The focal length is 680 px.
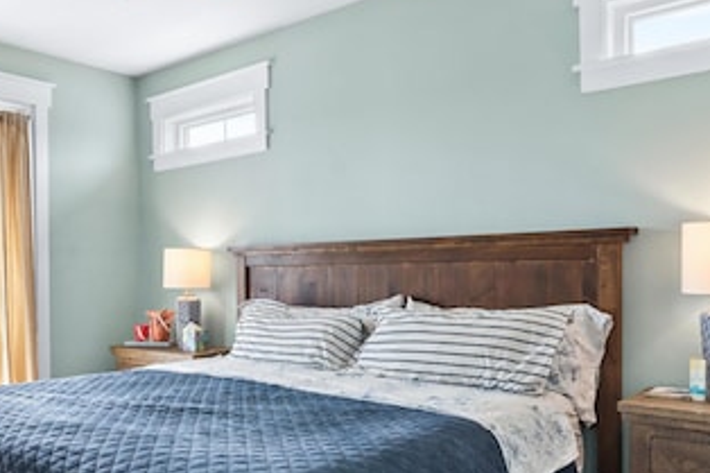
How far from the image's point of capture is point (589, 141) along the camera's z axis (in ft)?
10.3

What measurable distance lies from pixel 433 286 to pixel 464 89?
0.94 metres

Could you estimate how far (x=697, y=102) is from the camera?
9.67ft

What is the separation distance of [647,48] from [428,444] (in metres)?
2.06

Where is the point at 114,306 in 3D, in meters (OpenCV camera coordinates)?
(-1.70, 0.49, 4.59)

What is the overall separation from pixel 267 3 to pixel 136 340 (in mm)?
2279

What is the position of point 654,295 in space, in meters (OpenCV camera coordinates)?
(1.14, 0.24, 2.97)

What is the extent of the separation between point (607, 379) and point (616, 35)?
4.66 feet

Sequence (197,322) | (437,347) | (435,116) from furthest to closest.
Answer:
1. (197,322)
2. (435,116)
3. (437,347)

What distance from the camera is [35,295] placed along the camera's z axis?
4012 millimetres

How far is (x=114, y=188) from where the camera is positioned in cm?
466

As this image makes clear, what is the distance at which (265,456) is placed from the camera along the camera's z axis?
5.46 ft

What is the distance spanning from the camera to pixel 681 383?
2907mm

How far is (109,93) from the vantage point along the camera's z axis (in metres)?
4.68

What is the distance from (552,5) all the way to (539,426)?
1.85 m

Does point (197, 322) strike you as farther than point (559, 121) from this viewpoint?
Yes

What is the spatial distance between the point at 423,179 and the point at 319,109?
0.78 metres

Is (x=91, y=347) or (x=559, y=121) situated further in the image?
(x=91, y=347)

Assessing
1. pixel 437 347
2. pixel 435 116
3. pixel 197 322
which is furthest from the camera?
pixel 197 322

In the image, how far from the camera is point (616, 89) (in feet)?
10.2

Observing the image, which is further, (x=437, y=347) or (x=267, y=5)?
(x=267, y=5)

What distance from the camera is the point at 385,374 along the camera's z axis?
114 inches

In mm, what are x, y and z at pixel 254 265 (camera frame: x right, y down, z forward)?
(-613, 179, 4074)
